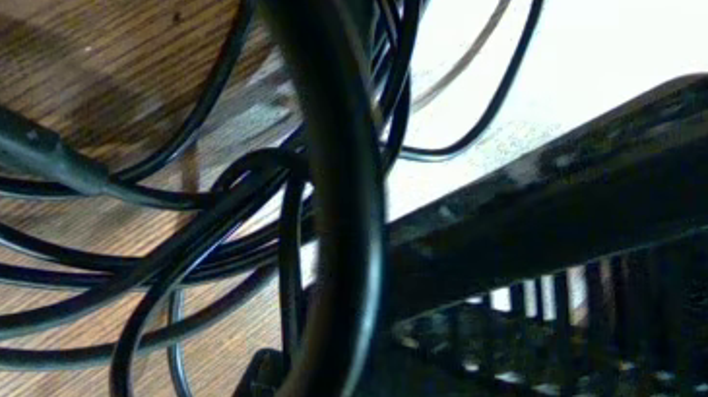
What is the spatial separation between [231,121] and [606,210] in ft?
0.28

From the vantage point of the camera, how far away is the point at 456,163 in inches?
7.98

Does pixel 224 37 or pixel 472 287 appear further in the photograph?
pixel 224 37

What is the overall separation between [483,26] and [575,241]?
109 millimetres

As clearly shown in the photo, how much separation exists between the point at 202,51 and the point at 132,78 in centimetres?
1.5

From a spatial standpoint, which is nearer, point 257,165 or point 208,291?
point 257,165

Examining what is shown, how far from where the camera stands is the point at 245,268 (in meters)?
0.15

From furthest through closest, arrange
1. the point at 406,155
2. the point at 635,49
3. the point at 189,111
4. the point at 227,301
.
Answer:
the point at 635,49 → the point at 406,155 → the point at 227,301 → the point at 189,111

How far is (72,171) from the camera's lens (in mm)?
109

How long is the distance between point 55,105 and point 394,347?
7.4cm

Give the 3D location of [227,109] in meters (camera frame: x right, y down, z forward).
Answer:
(-0.028, -0.020, 0.136)

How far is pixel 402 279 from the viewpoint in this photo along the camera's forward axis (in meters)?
0.09

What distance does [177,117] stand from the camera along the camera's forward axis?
12.9 centimetres

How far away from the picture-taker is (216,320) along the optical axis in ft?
0.51

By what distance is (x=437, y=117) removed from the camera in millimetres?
184

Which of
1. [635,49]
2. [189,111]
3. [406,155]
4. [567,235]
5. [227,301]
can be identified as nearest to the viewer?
[567,235]

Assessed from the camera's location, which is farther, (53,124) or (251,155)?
(251,155)

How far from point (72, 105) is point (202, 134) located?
0.097ft

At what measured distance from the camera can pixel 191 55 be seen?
4.84 inches

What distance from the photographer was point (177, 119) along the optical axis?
0.422 ft

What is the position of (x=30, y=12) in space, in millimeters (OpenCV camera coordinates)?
(-54, -31, 100)

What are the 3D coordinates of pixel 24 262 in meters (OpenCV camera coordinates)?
(-0.067, 0.013, 0.124)
